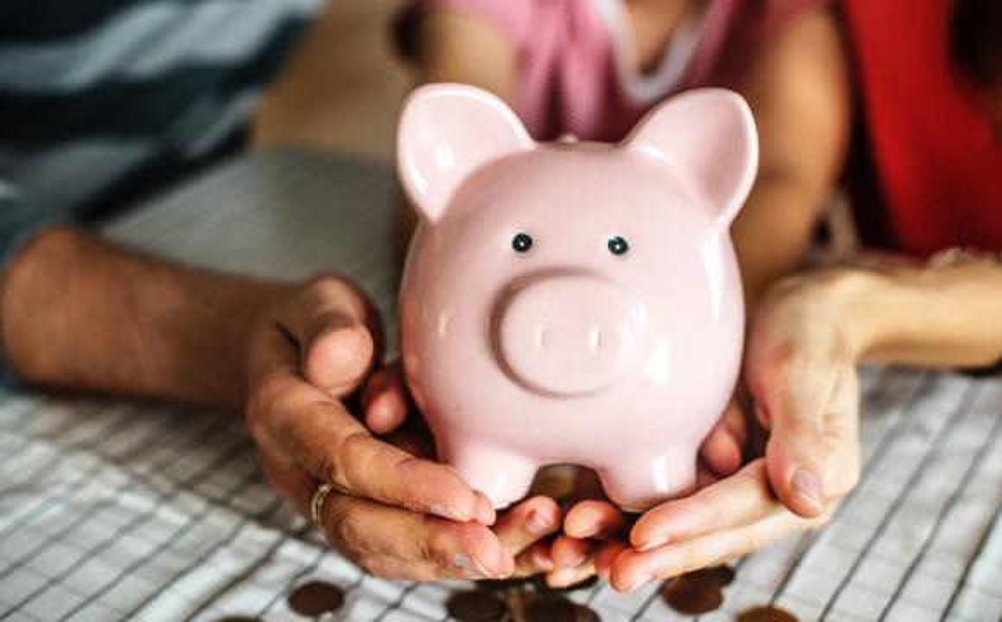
- Determine whether the piggy bank at pixel (574, 289) is wider than 6cm. Yes or no?
- yes
- What's the biggest dimension of the scattered coin at pixel (691, 595)?
- 2.2cm
- Now find how far the piggy bank at pixel (574, 289) is from the scattered coin at pixel (691, 595).
- 14.7cm
- Is the scattered coin at pixel (691, 595) or the piggy bank at pixel (574, 289) the nearer one?
- the piggy bank
